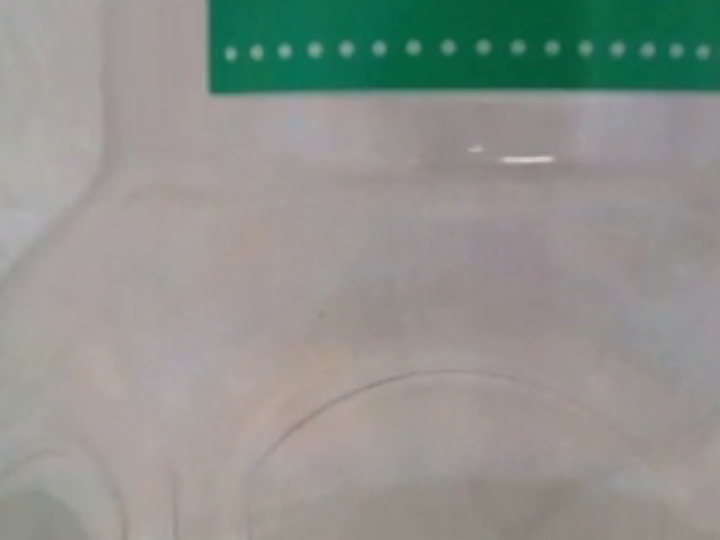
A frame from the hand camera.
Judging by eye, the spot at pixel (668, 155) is 19.4 cm from the camera.
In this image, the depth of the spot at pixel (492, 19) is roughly 19.9 cm.
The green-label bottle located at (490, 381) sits 19.2 cm from the camera.
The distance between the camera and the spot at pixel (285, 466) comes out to 18.5 cm.
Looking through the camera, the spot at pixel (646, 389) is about 18.9 cm away.
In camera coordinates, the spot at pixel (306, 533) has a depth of 18.4 cm.
